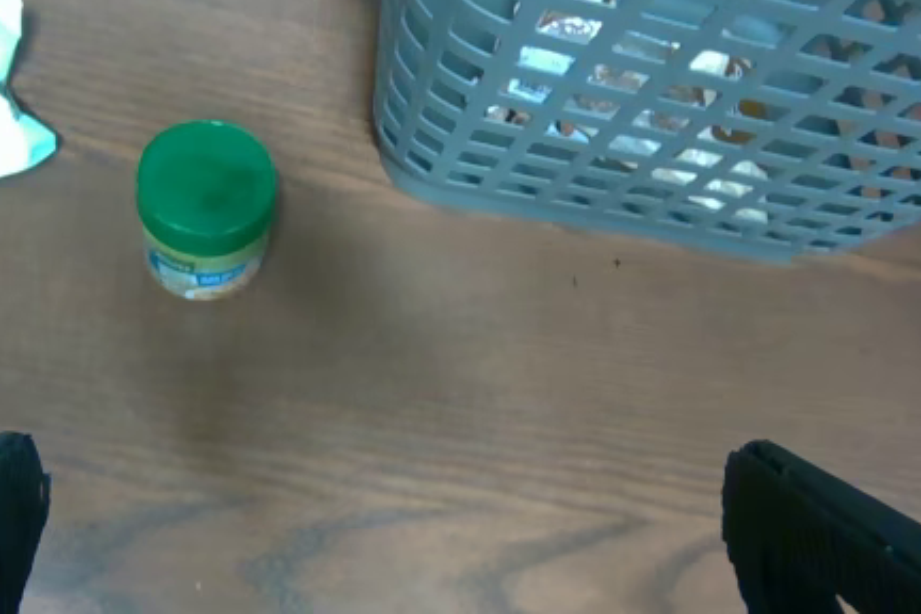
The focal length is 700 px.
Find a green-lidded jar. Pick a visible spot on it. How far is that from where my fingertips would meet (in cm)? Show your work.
Where the fingertips would meet: at (378, 476), depth ≈ 9.5 cm
Green-lidded jar: at (203, 175), depth ≈ 33.1 cm
Ahead = object depth − fingertip depth = 33.1 − 9.5 = 23.6 cm
Right of the fingertips ≈ -8.6 cm
Down from the fingertips ≈ -6.0 cm
Total distance = √(ahead² + right² + down²) = √(23.6² + (-8.6)² + (-6.0)²) = 25.8 cm
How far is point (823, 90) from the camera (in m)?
0.305
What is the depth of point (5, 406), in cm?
33.8
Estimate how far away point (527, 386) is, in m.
0.410
